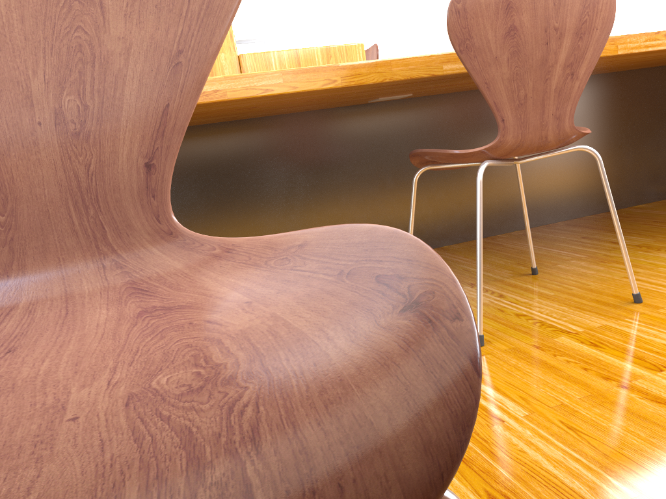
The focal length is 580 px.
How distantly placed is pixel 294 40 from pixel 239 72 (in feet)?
15.9

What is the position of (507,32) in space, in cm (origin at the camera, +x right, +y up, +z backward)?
(33, 42, -110)

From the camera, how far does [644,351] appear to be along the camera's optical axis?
104cm

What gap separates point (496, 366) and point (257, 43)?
6079 mm

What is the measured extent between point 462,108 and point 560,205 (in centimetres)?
59

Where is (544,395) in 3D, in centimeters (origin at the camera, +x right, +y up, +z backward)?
(34, -24, -94)

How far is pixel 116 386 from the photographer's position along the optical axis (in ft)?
0.76

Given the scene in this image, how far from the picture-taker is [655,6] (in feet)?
12.9

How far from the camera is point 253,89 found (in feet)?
3.83

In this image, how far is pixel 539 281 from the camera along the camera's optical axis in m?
1.56

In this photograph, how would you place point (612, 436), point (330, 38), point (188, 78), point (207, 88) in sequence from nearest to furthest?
1. point (188, 78)
2. point (612, 436)
3. point (207, 88)
4. point (330, 38)

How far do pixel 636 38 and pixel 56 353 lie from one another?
1.57 metres

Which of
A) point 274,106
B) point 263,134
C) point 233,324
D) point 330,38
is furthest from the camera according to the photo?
point 330,38

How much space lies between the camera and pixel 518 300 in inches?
56.2

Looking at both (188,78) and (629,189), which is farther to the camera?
(629,189)

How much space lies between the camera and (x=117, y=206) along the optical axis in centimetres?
39

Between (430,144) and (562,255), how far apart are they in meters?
0.62

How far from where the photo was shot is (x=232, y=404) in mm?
191

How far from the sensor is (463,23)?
108 cm

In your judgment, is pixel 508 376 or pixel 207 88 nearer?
pixel 508 376

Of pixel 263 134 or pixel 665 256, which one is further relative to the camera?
pixel 263 134

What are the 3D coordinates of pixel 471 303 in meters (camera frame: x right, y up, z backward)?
(0.35, -0.14, -1.46)

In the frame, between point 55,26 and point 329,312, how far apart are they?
291 mm
